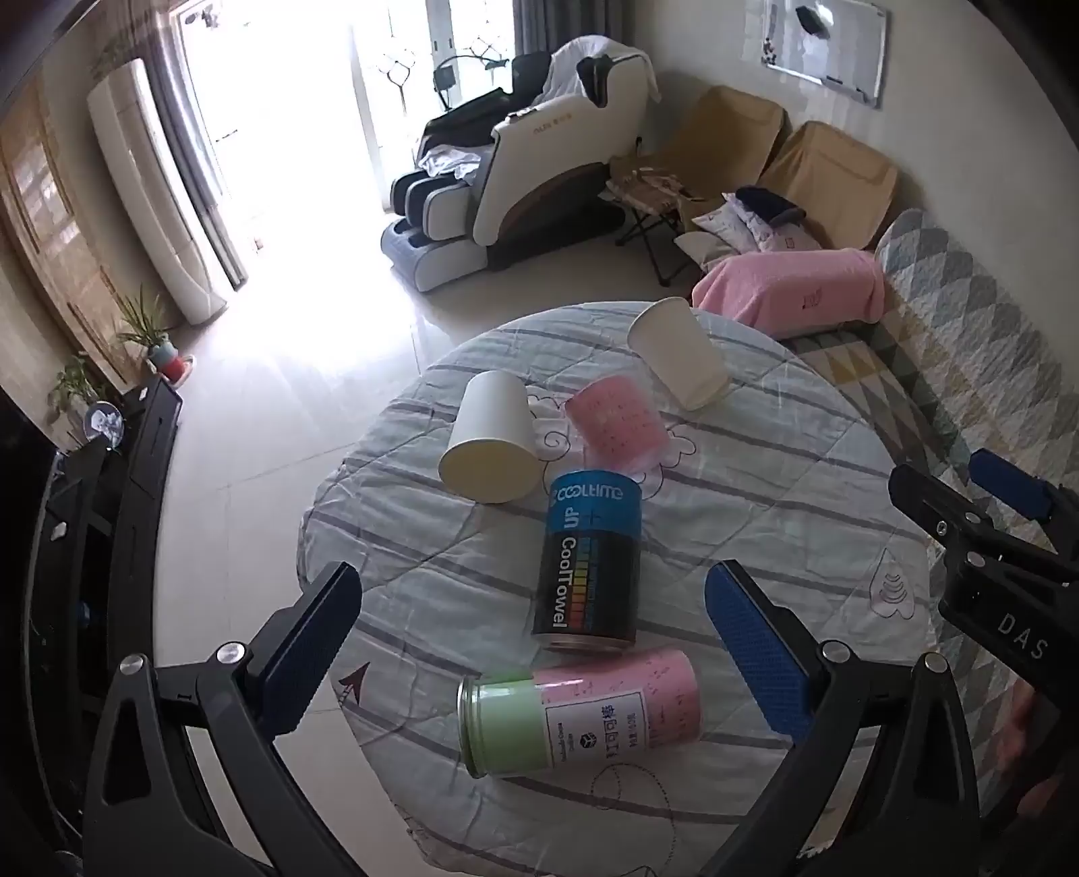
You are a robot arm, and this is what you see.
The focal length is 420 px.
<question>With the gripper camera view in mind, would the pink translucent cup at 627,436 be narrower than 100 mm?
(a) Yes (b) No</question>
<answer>(a) Yes</answer>
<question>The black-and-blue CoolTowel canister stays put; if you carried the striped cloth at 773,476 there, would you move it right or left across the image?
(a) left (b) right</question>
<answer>(a) left</answer>
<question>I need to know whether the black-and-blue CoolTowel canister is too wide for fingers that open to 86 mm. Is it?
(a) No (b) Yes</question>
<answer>(a) No</answer>
